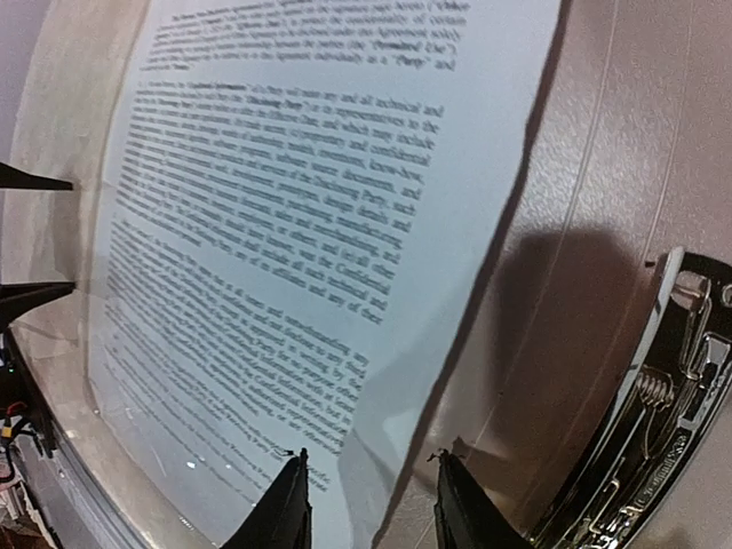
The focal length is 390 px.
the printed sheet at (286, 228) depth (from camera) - 0.118 m
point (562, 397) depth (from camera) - 0.084 m
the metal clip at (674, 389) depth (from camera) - 0.070 m
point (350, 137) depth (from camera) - 0.106 m
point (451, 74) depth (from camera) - 0.091 m
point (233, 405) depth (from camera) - 0.137 m
